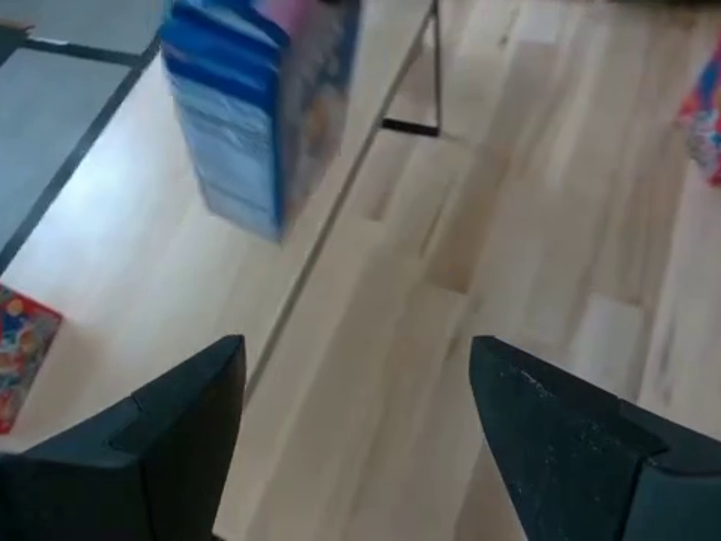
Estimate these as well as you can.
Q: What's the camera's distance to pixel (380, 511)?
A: Around 34.3 centimeters.
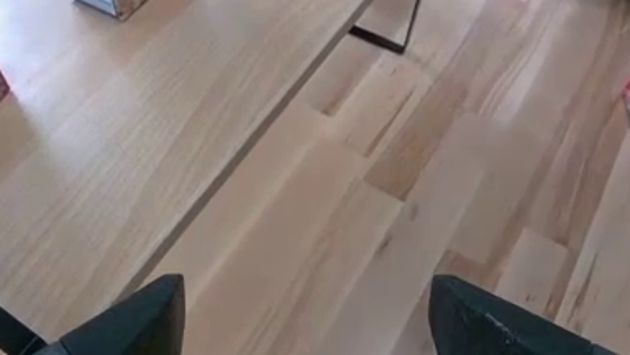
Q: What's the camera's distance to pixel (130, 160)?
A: Around 26.1 centimeters.
